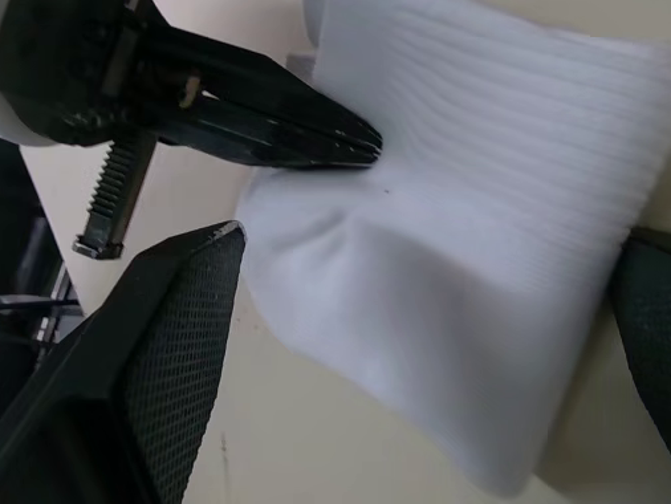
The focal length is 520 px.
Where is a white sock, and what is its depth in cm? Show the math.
Position in the image: (486, 251)
Edge pixels: (391, 407), (504, 15)
Size in the image = √((504 − 391)² + (407 − 15)²) = 408 px
True size ≈ 8.3 cm
Distance from the camera = focal length × true size ÷ size in the image = 520 × 8.3 ÷ 408 = 10.6 cm
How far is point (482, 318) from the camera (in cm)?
10.0
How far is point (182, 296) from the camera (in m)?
0.072
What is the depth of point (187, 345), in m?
0.073
